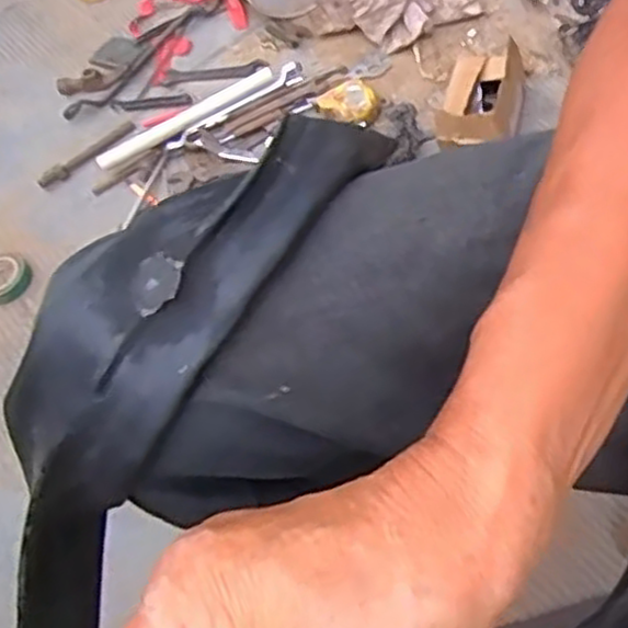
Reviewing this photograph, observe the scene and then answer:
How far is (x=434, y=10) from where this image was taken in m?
0.976

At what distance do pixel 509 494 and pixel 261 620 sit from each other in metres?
0.069

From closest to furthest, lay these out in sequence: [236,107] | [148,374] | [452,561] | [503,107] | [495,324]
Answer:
[452,561] → [495,324] → [148,374] → [503,107] → [236,107]

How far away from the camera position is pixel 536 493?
22.2 cm

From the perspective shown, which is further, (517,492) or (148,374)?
(148,374)

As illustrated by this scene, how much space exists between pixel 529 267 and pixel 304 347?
98 mm

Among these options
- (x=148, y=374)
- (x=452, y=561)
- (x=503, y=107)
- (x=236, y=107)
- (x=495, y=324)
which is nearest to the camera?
(x=452, y=561)

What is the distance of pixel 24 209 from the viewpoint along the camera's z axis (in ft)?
3.245

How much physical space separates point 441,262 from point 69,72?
940 millimetres

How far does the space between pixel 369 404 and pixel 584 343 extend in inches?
4.09

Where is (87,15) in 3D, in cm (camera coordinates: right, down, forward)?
(-32.2, -43.0, 113.4)

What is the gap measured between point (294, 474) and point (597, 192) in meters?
0.178

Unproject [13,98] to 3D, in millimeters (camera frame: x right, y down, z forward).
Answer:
(-391, -292, 1085)

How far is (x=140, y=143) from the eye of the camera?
97.5 centimetres

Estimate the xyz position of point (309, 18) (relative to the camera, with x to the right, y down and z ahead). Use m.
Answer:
(-0.007, -0.406, 1.039)

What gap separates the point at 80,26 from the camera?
1128 mm

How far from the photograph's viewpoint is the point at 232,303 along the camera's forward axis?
0.965 feet

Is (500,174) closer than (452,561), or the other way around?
(452,561)

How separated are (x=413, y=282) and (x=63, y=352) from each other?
0.128 meters

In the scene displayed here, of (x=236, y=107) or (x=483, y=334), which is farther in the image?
(x=236, y=107)

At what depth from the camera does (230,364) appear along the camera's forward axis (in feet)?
0.985

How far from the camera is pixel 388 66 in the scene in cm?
98.0

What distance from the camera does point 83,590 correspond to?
39.6 centimetres
